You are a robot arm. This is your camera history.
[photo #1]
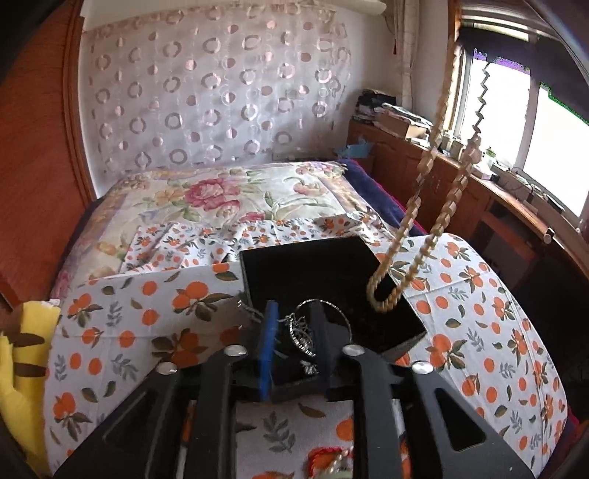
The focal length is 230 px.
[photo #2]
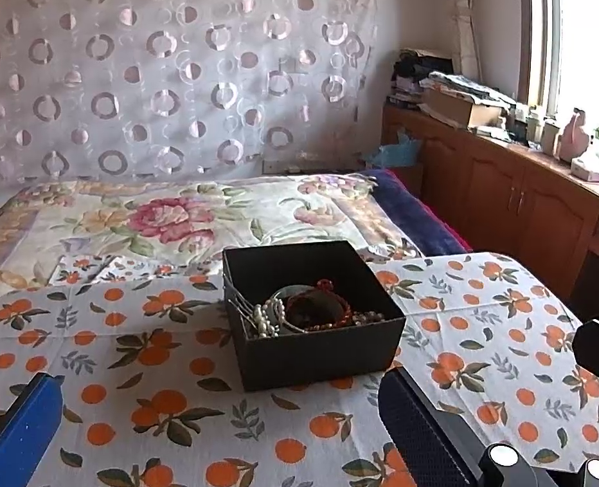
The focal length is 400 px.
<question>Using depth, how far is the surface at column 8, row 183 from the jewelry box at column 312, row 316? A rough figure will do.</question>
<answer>Around 2184 millimetres.</answer>
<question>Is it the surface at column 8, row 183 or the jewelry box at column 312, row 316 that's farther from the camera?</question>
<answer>The surface at column 8, row 183.</answer>
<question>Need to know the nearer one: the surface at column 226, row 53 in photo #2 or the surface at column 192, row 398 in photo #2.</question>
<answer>The surface at column 192, row 398 in photo #2.</answer>
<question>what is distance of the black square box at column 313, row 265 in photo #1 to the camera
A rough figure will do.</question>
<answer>Around 230 millimetres.</answer>
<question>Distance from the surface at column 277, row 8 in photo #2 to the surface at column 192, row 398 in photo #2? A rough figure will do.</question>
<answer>Around 2085 millimetres.</answer>
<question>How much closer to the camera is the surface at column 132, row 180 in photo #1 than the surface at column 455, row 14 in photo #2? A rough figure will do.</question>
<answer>889 millimetres.</answer>
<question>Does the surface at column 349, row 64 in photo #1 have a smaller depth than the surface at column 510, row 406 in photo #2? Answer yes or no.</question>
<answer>No.</answer>
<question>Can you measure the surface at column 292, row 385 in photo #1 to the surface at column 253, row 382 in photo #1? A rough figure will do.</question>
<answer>Around 63 millimetres.</answer>
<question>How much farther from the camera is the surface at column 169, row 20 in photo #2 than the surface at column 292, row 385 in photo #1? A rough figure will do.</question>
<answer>1596 millimetres.</answer>
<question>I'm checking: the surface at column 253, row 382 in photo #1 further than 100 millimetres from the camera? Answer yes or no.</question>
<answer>No.</answer>
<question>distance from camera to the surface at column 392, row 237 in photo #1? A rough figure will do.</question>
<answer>Around 763 millimetres.</answer>
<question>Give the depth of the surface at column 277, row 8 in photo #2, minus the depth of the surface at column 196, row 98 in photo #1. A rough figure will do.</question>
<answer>475 millimetres.</answer>
